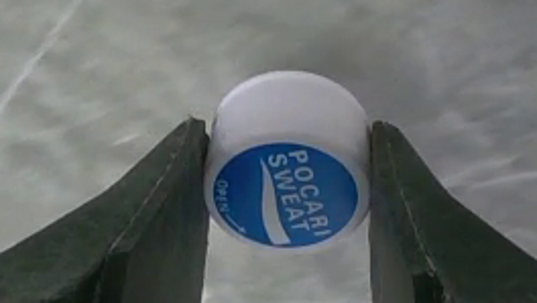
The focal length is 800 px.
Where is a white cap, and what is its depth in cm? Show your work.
Location: (289, 133)
Endpoints: (284, 249), (290, 72)
Apparent size = sqrt((290 - 284)^2 + (249 - 72)^2) = 177 px
Real size: about 3.1 cm
Depth = focal length * real size / apparent size = 800 * 3.1 / 177 = 14.0 cm
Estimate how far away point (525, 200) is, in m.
0.177
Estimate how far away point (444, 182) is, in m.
0.176
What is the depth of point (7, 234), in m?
0.192
